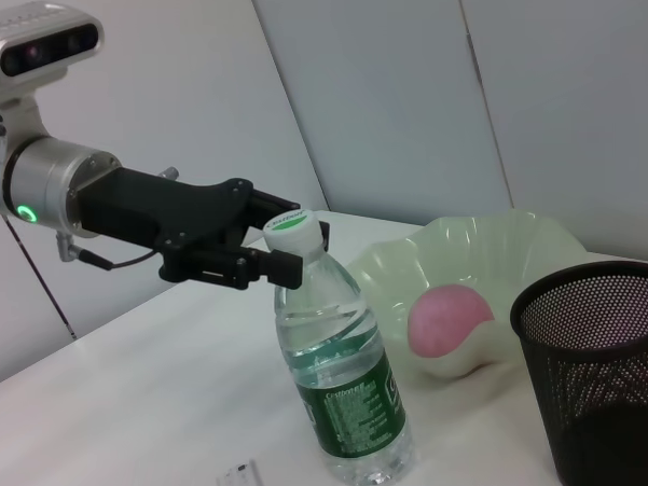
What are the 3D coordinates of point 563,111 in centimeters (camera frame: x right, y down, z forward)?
(19.9, -11.0, 54.8)

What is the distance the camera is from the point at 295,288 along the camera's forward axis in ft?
1.181

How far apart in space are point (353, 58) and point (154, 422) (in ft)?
1.487

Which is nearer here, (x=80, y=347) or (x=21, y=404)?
(x=21, y=404)

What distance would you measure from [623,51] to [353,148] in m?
0.422

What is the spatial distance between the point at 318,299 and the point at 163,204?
0.342 feet

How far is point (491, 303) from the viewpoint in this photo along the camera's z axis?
0.557 m

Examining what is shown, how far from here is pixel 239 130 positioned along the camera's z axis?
911 millimetres

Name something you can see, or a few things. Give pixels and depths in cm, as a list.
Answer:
- pink peach (449,318): 46.5 cm

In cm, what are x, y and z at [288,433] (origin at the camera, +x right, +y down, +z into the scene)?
(-2.7, 14.4, 49.3)

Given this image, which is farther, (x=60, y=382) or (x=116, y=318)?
(x=116, y=318)

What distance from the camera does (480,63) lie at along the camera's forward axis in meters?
0.598

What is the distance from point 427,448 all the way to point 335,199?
1.918ft

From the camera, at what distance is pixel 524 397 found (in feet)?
1.446

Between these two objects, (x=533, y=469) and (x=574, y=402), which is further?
(x=533, y=469)

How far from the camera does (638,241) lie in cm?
55.1

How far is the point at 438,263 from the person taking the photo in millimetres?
610

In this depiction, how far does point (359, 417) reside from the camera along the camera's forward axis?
0.388 meters
